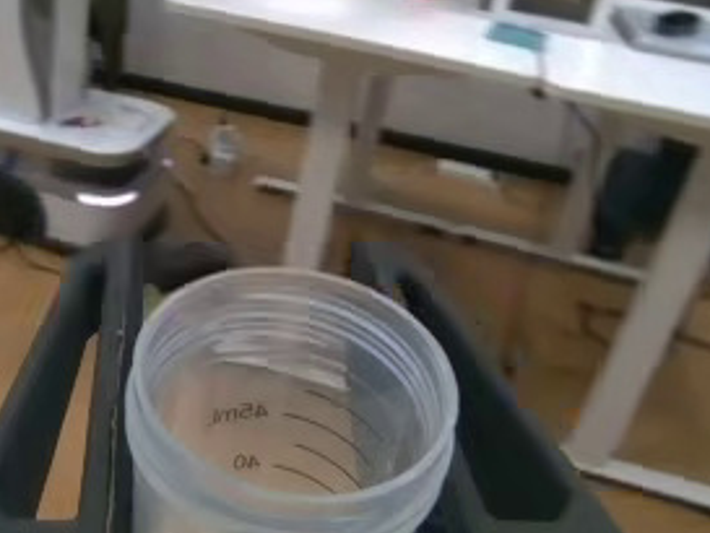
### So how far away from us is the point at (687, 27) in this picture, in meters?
It's roughly 1.783 m from the lens.

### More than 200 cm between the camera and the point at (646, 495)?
no

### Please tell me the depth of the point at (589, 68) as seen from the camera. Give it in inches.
I'd say 56.1 in.

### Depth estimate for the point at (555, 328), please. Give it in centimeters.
It's about 219.5 cm away.

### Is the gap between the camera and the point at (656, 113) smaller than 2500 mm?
yes

